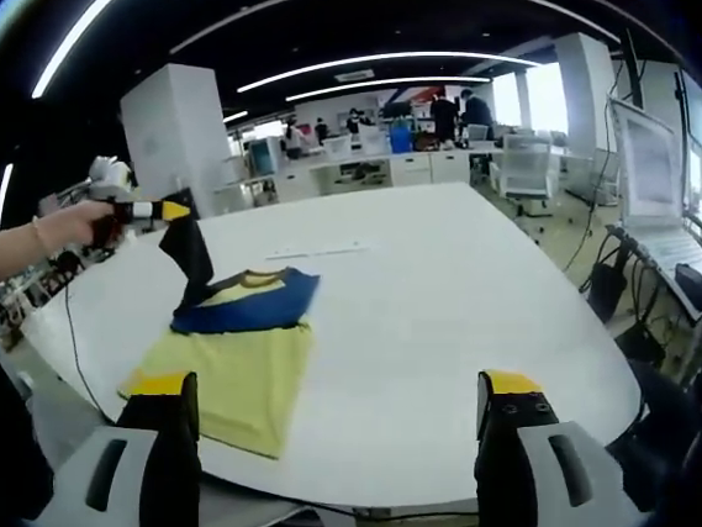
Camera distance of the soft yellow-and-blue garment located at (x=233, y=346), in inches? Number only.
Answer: 16.5
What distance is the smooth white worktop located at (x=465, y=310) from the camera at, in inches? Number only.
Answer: 16.3
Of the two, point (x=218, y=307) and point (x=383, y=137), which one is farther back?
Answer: point (x=383, y=137)
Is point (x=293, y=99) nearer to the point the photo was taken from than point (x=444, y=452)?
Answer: nope
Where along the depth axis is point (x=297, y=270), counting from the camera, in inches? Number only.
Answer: 24.5
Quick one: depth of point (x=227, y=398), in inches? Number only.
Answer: 12.6
